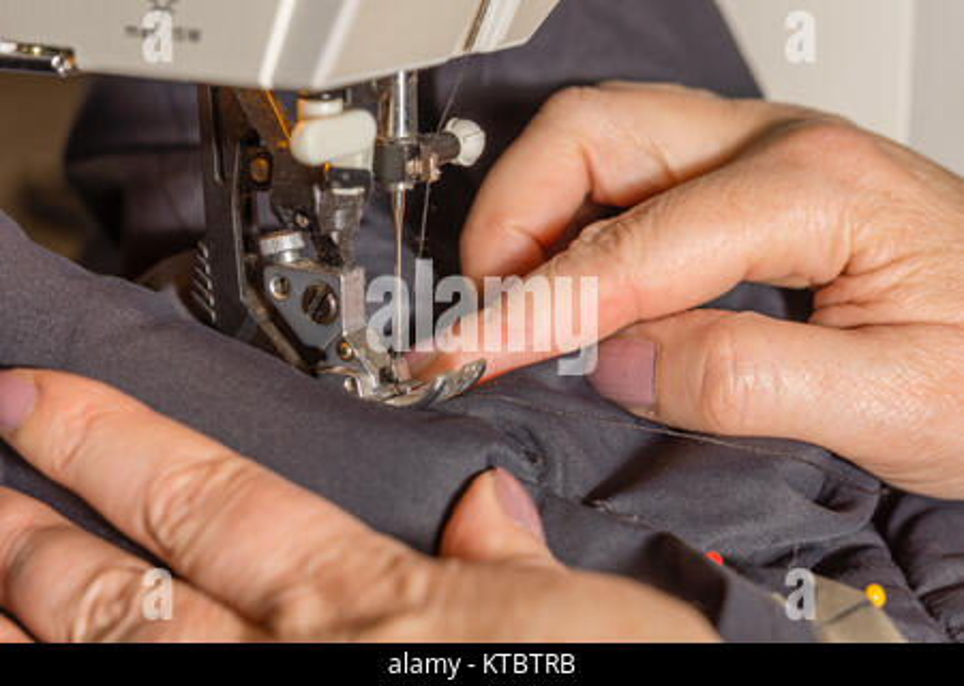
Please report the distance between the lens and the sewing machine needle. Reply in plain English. Maybe 28.0 cm.
